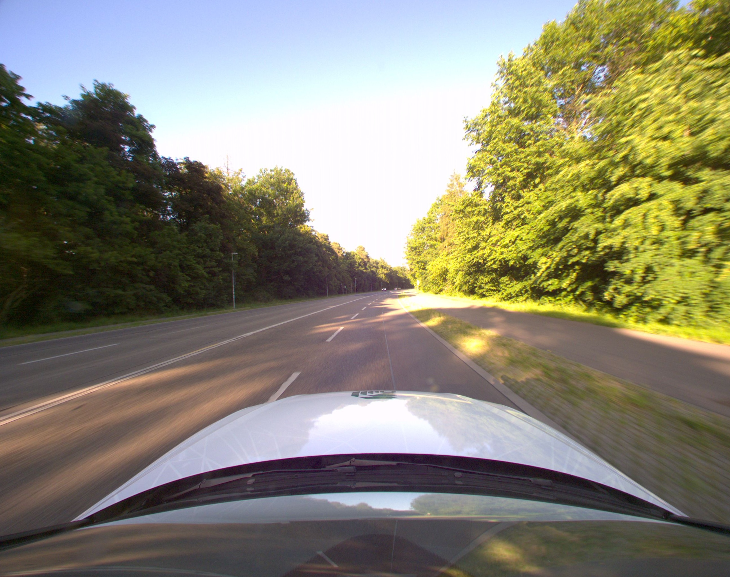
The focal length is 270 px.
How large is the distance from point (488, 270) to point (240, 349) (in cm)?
2056

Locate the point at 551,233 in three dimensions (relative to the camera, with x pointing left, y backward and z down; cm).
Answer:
(-919, -1386, -269)

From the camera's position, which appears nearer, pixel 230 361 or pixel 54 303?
pixel 230 361

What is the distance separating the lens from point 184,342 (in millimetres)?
8239

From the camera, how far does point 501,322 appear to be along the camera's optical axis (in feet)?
35.7

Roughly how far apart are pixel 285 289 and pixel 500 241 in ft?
105

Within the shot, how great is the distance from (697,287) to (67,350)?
17342 mm

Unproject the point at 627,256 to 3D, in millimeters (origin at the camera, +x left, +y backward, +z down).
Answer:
(-8146, -8664, -939)

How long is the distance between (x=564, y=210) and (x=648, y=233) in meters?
3.73

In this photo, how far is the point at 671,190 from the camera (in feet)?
26.7

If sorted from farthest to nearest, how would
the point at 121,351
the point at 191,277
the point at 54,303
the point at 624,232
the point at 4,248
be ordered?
the point at 191,277 → the point at 54,303 → the point at 4,248 → the point at 624,232 → the point at 121,351

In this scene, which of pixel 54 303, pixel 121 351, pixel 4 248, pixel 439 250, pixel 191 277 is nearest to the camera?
pixel 121 351

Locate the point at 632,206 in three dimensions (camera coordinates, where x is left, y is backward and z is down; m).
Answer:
(-9.38, -9.78, -2.85)

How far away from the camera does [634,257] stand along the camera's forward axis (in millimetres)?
8434

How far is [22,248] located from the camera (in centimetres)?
1112

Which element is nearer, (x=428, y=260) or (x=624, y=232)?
(x=624, y=232)

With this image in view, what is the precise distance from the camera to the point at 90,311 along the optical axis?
1584cm

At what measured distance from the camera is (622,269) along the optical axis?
8.38m

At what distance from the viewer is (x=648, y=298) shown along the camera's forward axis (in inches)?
333

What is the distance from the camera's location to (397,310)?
18.8 metres

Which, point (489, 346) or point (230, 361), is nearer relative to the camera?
point (230, 361)

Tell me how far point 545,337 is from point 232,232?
31.5 metres

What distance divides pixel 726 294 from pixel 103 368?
14760 mm
